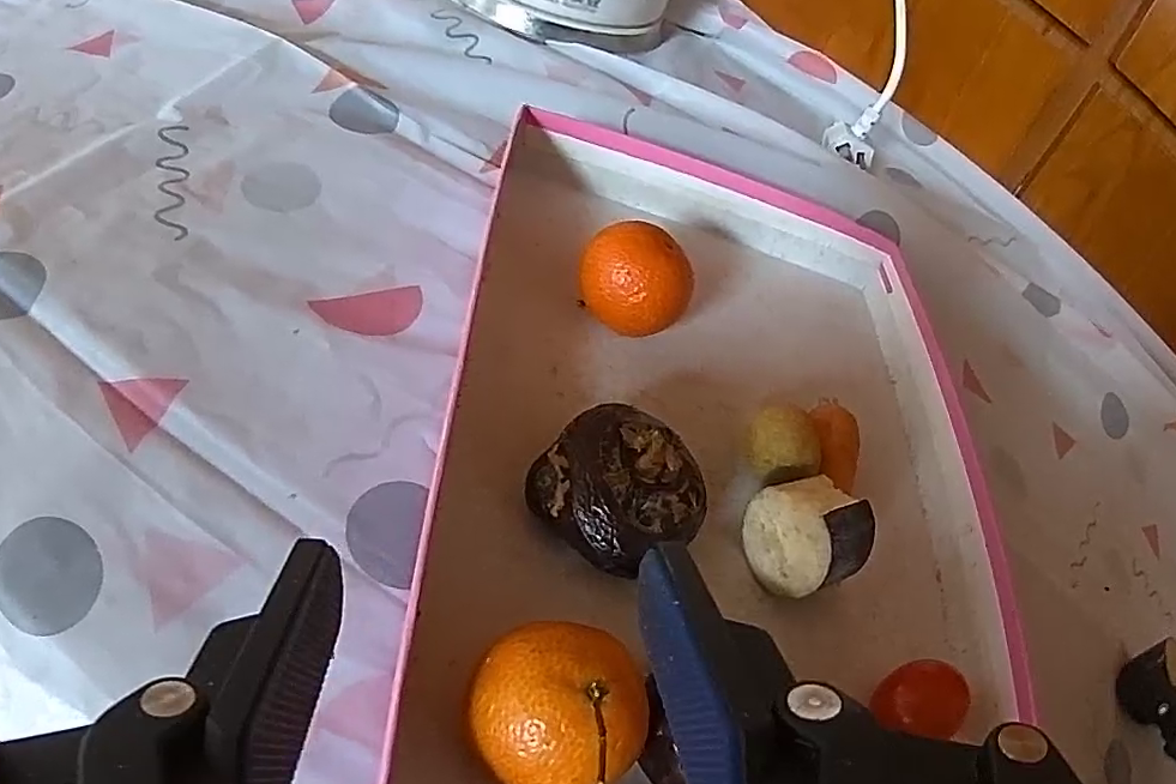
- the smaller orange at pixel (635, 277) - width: 3.8cm.
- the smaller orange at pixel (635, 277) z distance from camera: 23.2cm.
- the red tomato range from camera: 16.3cm.
